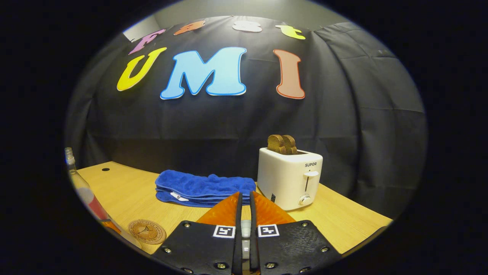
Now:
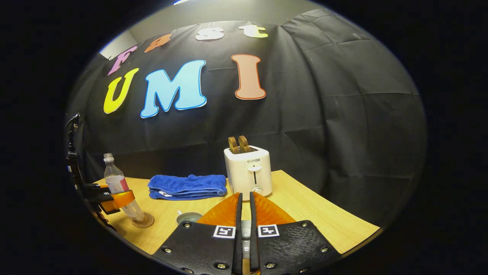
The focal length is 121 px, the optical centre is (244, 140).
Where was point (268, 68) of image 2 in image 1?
[307, 69]
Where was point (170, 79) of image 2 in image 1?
[204, 61]
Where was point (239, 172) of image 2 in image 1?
[293, 177]
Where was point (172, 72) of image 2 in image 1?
[206, 55]
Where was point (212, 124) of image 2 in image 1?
[248, 118]
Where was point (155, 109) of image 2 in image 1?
[180, 91]
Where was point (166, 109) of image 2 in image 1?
[194, 92]
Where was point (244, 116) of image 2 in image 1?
[283, 114]
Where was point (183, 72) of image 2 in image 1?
[220, 56]
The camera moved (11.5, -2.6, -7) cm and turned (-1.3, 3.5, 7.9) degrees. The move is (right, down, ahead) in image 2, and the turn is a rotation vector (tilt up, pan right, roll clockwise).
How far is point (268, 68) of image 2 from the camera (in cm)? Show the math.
In image 1: (307, 69)
Lens distortion: too large to triangulate
Estimated depth ≈ 57.2 cm
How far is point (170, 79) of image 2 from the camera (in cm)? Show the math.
In image 1: (204, 61)
Lens distortion: too large to triangulate
Estimated depth ≈ 45.8 cm
